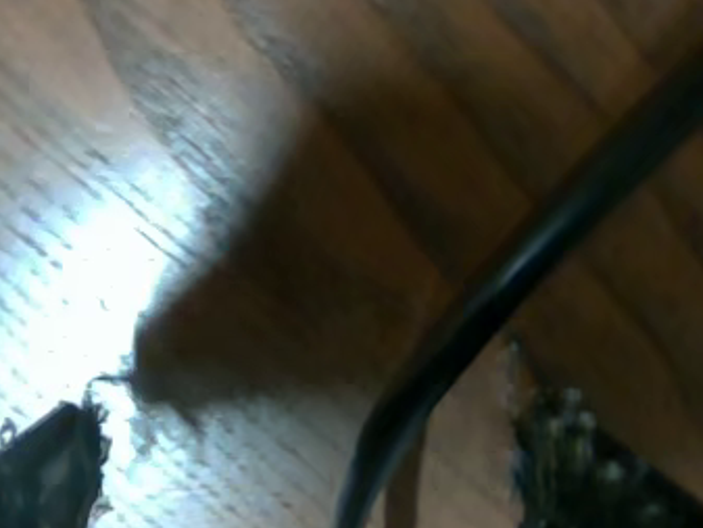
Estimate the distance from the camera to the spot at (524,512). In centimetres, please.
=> 9.9 cm.
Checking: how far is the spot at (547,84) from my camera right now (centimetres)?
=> 8.5 cm.
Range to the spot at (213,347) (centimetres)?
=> 10.2 cm.
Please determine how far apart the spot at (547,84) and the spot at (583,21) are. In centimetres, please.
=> 0.8 cm.
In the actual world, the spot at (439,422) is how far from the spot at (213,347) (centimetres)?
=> 3.5 cm.
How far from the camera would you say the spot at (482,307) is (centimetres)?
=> 9.3 cm.
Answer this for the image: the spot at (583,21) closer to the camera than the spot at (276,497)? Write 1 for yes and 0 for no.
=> 1
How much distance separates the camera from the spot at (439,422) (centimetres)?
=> 10.3 cm.
